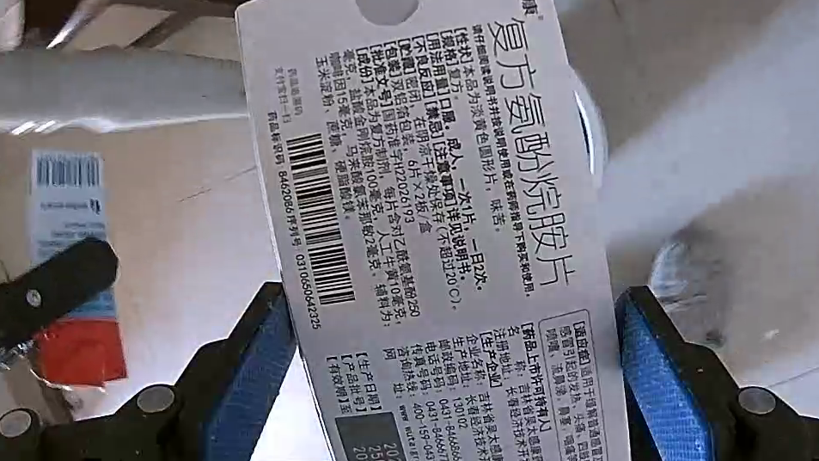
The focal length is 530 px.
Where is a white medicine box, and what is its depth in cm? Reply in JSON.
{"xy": [438, 248], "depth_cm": 10.5}
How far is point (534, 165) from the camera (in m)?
0.107
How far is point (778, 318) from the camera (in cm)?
60.0
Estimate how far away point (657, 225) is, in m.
0.654
